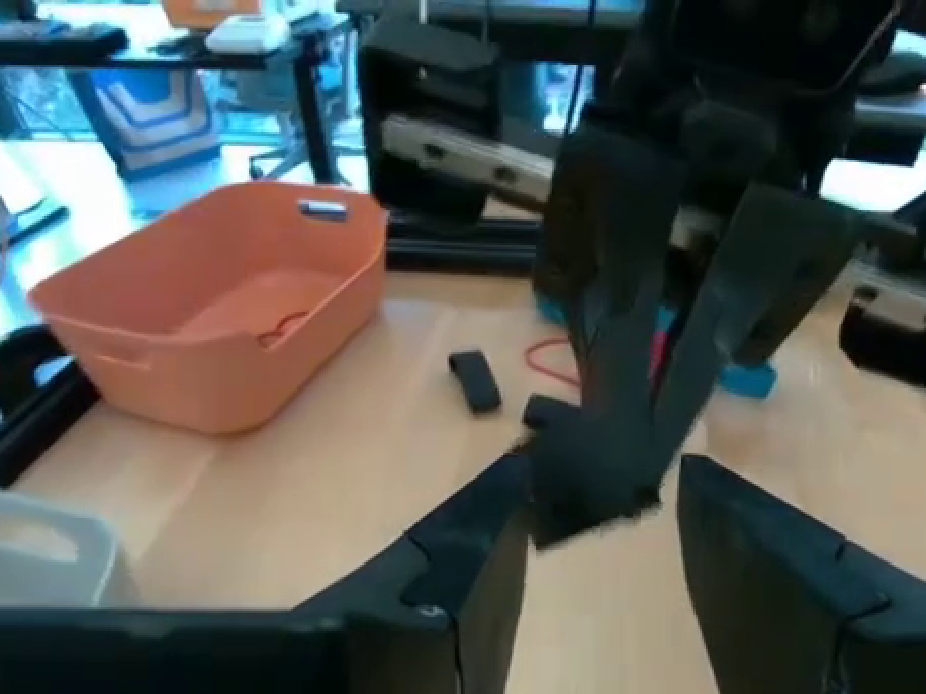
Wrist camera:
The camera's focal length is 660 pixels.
Q1. From this photo, how wide is the orange basket, in inches? Just the number.
A1. 8.1

